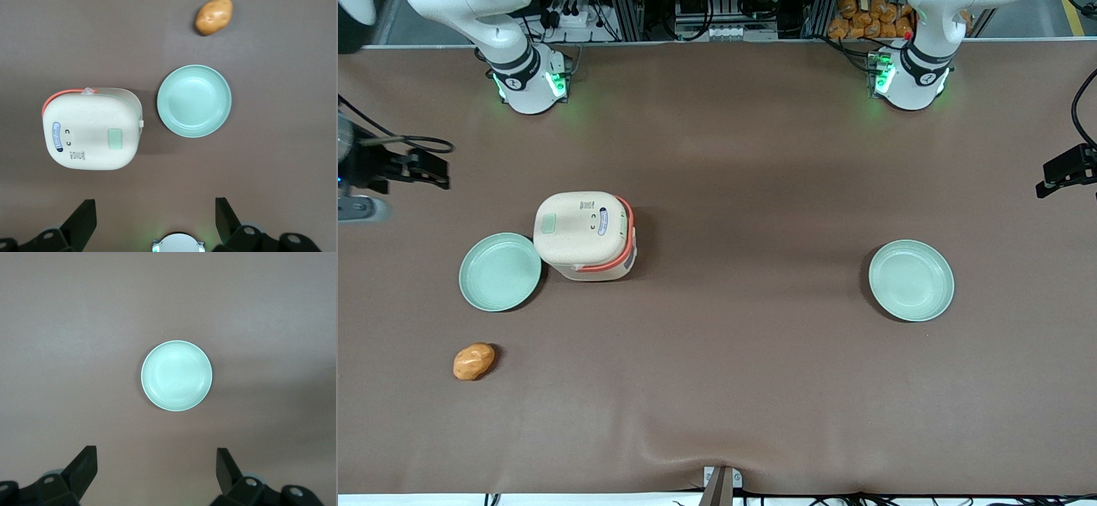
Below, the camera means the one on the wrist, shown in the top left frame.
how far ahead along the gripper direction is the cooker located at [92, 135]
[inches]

9.7 inches

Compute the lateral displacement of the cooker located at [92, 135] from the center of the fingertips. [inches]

5.8 inches left

